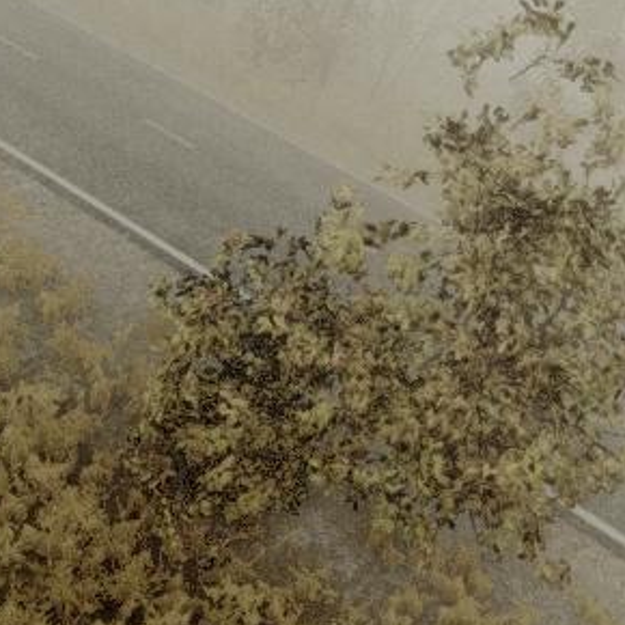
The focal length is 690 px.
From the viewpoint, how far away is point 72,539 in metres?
7.47

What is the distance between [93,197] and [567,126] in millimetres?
10003

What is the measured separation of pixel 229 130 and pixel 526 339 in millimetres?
13657

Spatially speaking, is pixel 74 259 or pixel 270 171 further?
pixel 270 171

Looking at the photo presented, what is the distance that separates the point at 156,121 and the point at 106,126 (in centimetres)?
139

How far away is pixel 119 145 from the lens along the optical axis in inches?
586

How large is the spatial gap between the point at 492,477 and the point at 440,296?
5.60ft

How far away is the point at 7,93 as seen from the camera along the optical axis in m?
15.3

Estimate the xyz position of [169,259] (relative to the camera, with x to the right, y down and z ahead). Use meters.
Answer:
(-2.40, -0.97, 12.22)

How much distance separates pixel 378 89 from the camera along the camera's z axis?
2684cm

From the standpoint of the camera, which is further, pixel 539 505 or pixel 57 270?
pixel 57 270

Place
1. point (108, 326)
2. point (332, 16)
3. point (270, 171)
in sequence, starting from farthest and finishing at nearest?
point (332, 16) → point (270, 171) → point (108, 326)

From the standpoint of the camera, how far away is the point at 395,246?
15.0 metres

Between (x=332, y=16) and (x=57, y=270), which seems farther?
(x=332, y=16)

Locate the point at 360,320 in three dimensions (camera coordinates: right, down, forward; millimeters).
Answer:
(486, 47, 6520)

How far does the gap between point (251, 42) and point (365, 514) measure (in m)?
17.9

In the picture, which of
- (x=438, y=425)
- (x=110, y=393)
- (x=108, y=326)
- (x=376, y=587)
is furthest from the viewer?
(x=108, y=326)

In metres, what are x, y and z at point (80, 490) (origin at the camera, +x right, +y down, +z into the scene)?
(-2.55, 1.96, 8.33)

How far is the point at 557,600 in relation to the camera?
8739 mm

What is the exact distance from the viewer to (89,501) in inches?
296

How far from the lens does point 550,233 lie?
531 cm

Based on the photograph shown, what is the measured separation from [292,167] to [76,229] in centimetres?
624

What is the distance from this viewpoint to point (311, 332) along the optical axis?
6619mm
